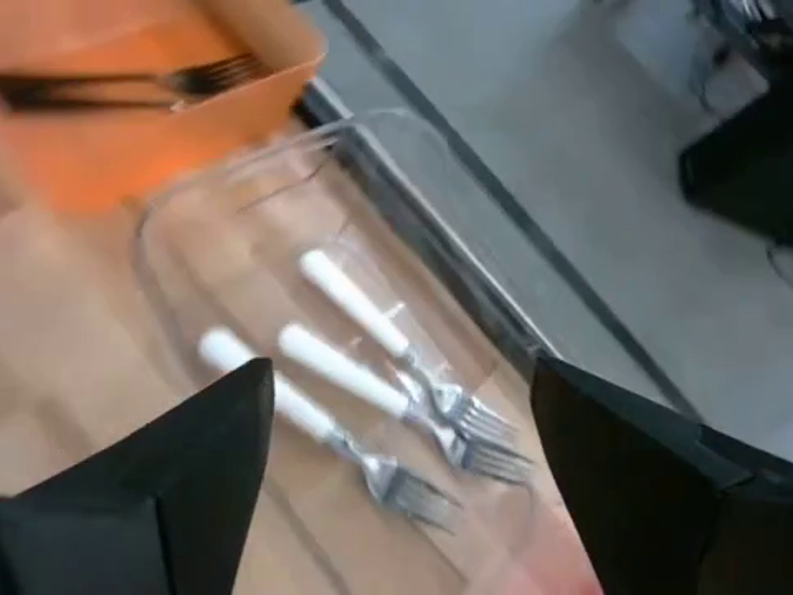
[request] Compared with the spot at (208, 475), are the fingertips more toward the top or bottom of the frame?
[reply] top
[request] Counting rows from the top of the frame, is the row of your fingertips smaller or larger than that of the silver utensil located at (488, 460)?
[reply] smaller
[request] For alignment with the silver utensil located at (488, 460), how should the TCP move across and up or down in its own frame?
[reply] 6.5 centimeters to the right, then 15.7 centimeters down
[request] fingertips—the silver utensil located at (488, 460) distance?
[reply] 24.6 centimeters
